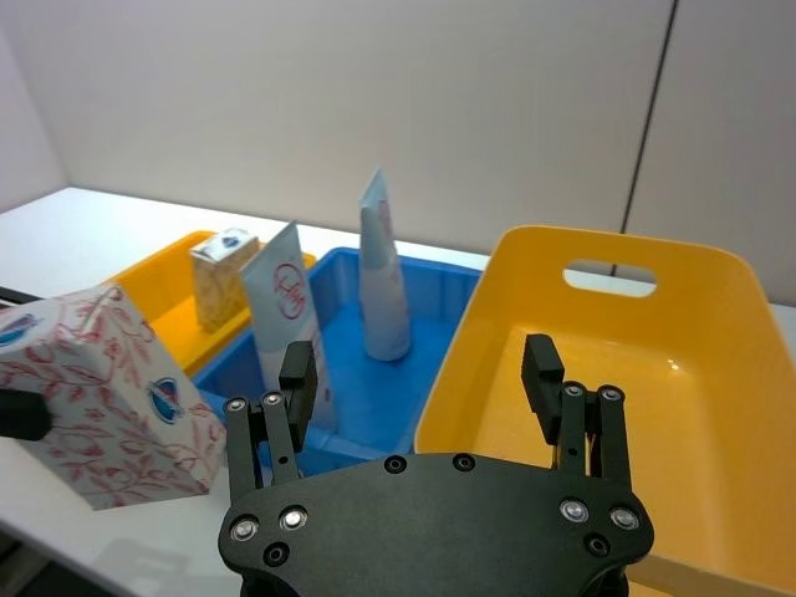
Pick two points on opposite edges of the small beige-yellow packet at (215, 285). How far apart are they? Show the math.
Physical size ≈ 10.1 cm
Edges: (204, 328), (231, 227)
Size in the image = sqrt((231 - 204)^2 + (328 - 227)^2) = 105 px
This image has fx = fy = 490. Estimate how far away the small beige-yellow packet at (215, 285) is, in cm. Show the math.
Depth = focal length * physical size / size in the image = 490 * 10.1 / 105 = 47.1 cm
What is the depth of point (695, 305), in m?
0.380
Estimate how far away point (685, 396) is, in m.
0.375
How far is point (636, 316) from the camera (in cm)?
40.8
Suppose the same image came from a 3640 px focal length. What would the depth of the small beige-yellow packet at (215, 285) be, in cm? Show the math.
Depth = focal length * physical size / size in the image = 3640 * 10.1 / 105 = 350.1 cm
